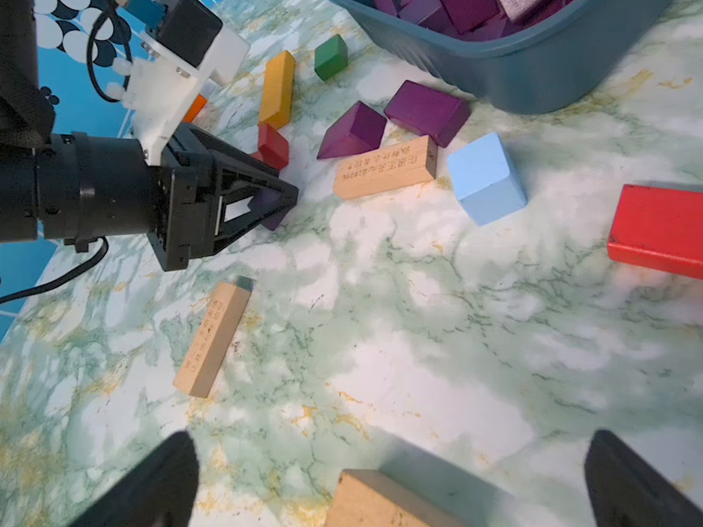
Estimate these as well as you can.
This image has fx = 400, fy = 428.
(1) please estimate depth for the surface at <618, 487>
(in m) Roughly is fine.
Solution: Maybe 0.08 meters.
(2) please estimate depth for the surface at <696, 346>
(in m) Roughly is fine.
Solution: Maybe 0.15 meters.
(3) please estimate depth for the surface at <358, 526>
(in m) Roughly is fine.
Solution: Maybe 0.17 meters.
